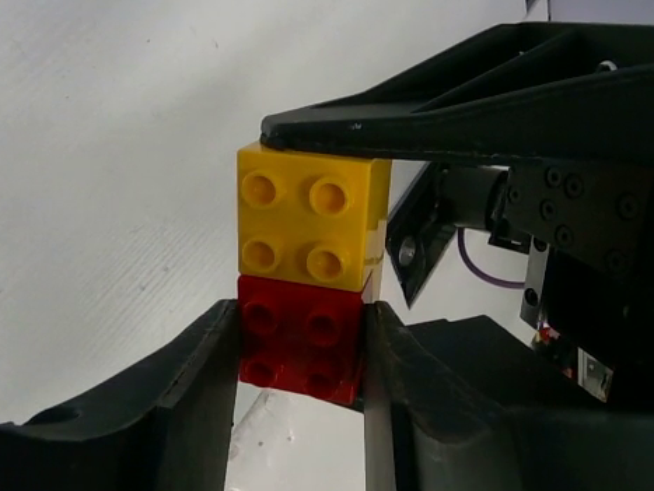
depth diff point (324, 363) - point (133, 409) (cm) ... 6.4
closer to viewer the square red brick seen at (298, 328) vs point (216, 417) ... point (216, 417)
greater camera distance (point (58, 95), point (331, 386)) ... point (58, 95)
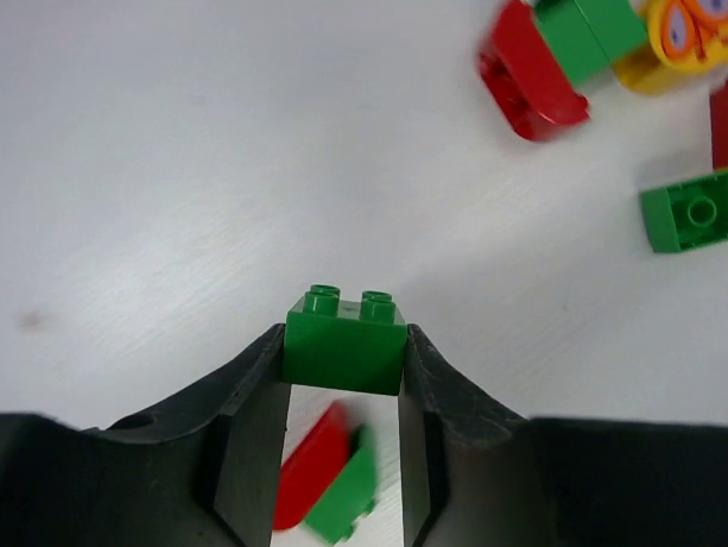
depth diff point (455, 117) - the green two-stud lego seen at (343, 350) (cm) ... 10.7
